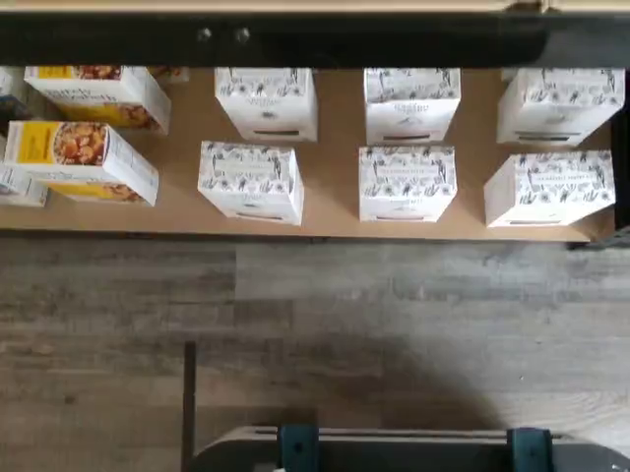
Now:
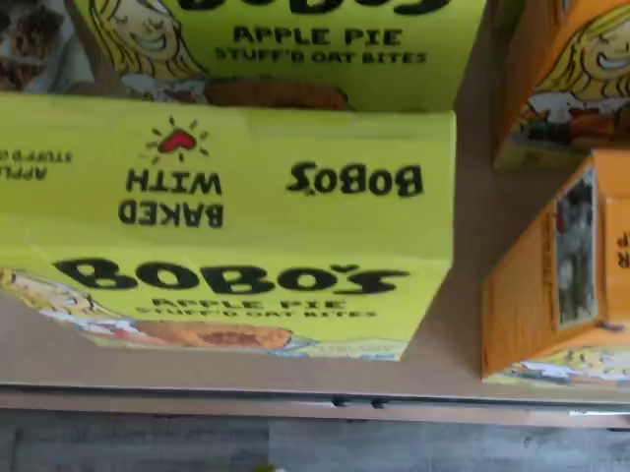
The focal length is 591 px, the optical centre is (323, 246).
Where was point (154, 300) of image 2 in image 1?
out of view
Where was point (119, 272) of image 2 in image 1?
out of view
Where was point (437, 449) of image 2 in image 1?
[398, 269]
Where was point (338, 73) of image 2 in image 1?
out of view
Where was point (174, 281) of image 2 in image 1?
out of view
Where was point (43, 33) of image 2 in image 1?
out of view
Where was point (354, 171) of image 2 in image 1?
out of view
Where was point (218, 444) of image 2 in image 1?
[186, 266]
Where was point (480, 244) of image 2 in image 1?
out of view
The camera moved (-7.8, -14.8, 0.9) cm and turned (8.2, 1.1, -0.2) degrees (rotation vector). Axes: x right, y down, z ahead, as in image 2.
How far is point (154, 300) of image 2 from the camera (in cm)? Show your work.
In image 1: out of view, so can't triangulate
Estimated depth ≈ 20.1 cm
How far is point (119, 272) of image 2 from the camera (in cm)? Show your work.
In image 1: out of view, so can't triangulate
Estimated depth ≈ 17.6 cm
